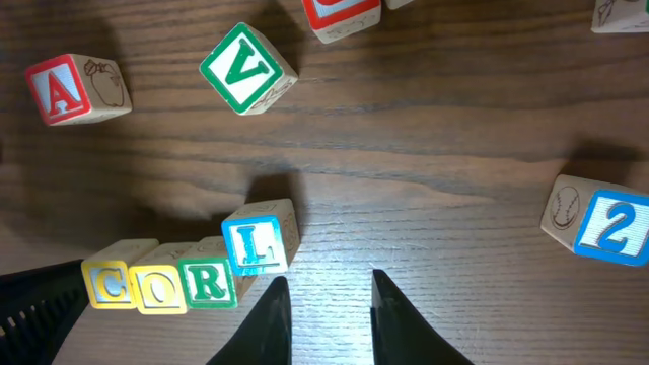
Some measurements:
You point straight at the block at (61, 90) after moving 13 cm left and 4 cm up.
Counting only the direction the gripper points, the block at (61, 90) is ahead of the jaw tips by 9 cm.
